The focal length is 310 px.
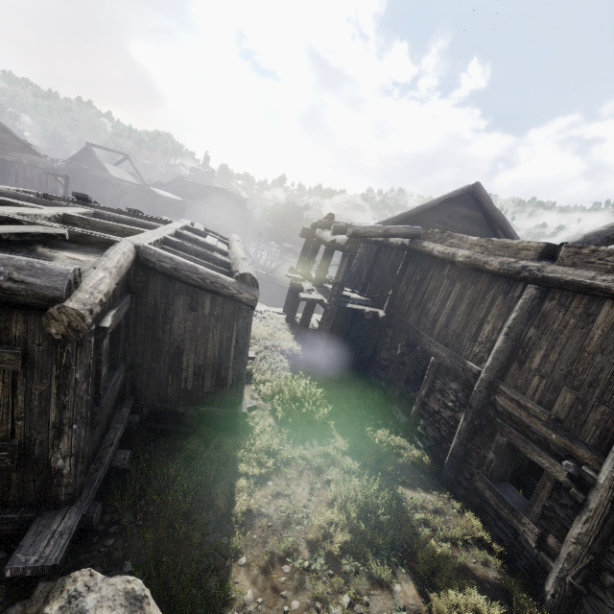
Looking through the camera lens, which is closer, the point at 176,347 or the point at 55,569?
the point at 55,569

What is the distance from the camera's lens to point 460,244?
8.36m

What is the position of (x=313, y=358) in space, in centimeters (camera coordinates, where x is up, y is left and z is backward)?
(-183, -22, -1093)

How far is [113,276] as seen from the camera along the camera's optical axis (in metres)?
4.31

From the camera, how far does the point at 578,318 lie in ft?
17.2

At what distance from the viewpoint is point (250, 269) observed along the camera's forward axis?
22.4 ft

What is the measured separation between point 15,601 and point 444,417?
7.68 m

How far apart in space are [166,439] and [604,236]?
9.60 m

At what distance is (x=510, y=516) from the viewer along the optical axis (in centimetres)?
543

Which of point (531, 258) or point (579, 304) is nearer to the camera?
point (579, 304)

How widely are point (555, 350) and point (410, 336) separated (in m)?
4.14

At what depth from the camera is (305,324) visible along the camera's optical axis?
13016 mm

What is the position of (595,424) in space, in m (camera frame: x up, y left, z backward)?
(-1.81, -4.43, -4.72)

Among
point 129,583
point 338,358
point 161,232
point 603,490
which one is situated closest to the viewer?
point 129,583

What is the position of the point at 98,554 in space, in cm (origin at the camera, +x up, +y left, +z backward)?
(-324, 273, -402)

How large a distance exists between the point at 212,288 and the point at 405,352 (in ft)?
20.6

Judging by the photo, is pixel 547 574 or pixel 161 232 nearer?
pixel 547 574

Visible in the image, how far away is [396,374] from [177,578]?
7506 millimetres

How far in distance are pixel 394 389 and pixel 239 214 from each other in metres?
58.1

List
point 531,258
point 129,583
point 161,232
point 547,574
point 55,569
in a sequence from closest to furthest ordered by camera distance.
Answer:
point 129,583 → point 55,569 → point 547,574 → point 531,258 → point 161,232

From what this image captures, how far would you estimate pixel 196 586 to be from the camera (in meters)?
3.95

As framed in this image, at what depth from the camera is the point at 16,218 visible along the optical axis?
475 centimetres

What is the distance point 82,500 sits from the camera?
4.02 meters
